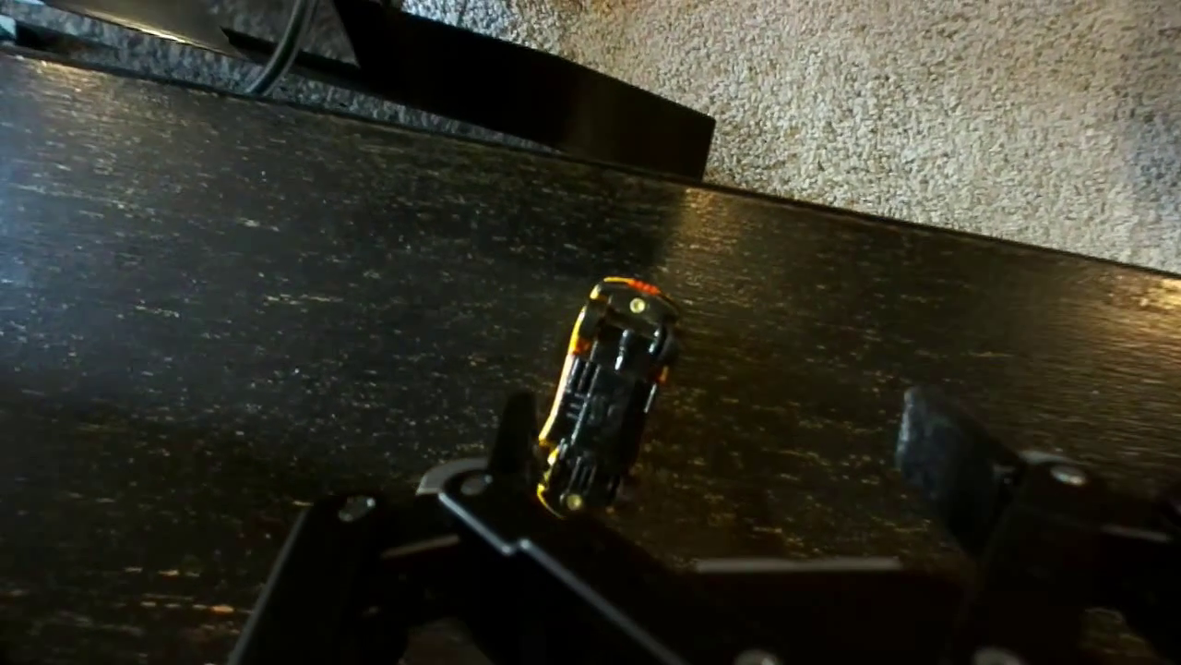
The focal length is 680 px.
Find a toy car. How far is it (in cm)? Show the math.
Location: (621, 354)
Edge pixels: (559, 382), (646, 415)
Size in the image = sqrt((646 - 559)^2 + (415 - 382)^2) = 93 px
Actual size: about 2.8 cm
Distance from the camera = focal length * actual size / size in the image = 680 * 2.8 / 93 = 20.5 cm
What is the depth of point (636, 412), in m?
0.20
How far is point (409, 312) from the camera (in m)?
0.21
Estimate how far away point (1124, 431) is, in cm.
23.4
